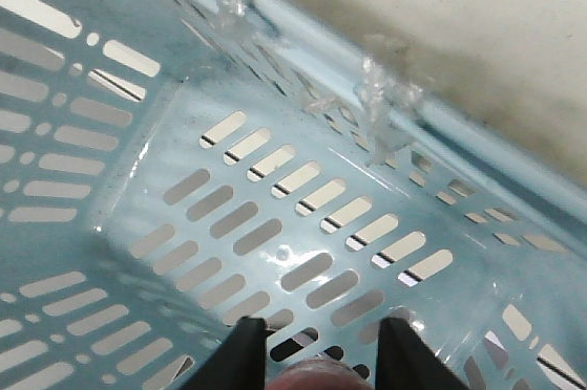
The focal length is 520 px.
left or right the basket @ (206, 165) ... left
gripper advance to level with the basket @ (206, 165) ... 22.2cm
